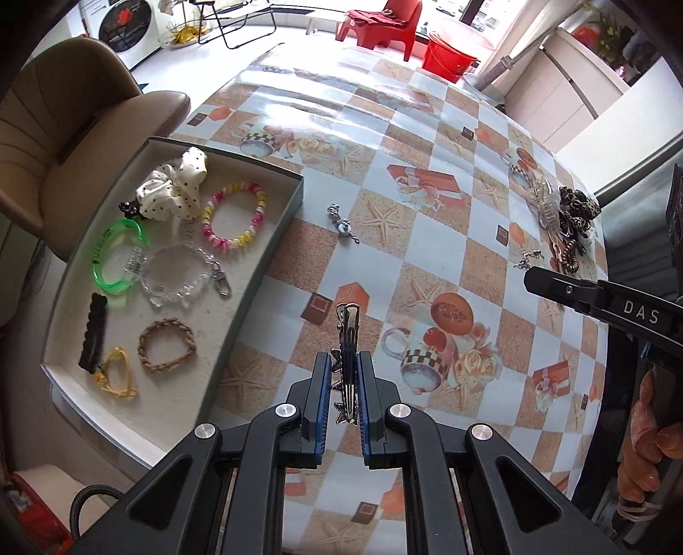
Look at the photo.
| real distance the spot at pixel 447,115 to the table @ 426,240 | 24.6 centimetres |
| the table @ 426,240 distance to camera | 26.9 centimetres |
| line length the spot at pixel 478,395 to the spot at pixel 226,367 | 25.1 centimetres |
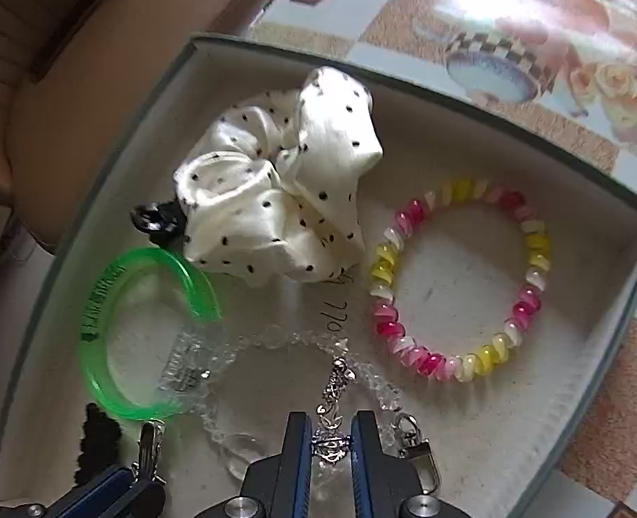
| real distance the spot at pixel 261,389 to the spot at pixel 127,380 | 7.4 centimetres |
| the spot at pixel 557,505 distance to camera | 11.8 centimetres |
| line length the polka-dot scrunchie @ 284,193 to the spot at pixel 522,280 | 8.8 centimetres |
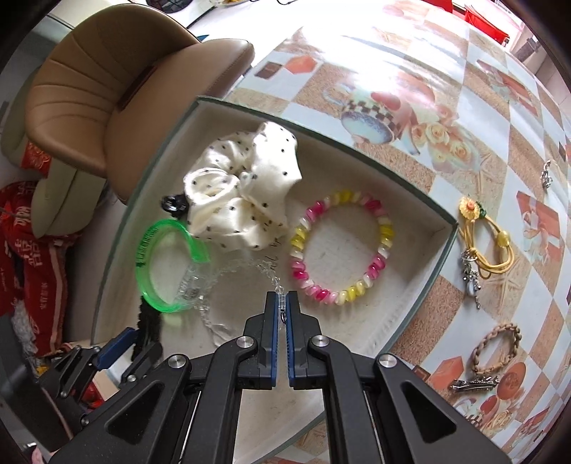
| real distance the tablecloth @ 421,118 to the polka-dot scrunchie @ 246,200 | 15.8 centimetres |
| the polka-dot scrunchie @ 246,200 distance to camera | 11.3 centimetres |
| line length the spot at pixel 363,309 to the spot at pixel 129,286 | 21.7 centimetres |
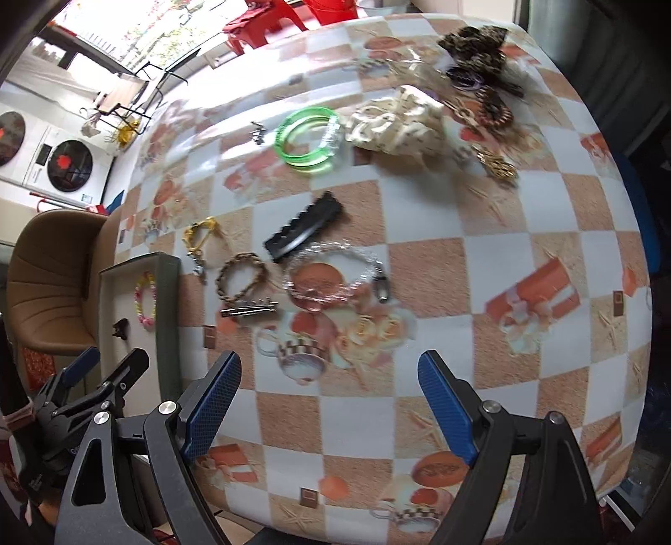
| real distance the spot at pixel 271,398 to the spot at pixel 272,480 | 10.5 centimetres |
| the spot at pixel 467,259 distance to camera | 19.2 centimetres |
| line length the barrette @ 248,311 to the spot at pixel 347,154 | 18.5 centimetres |
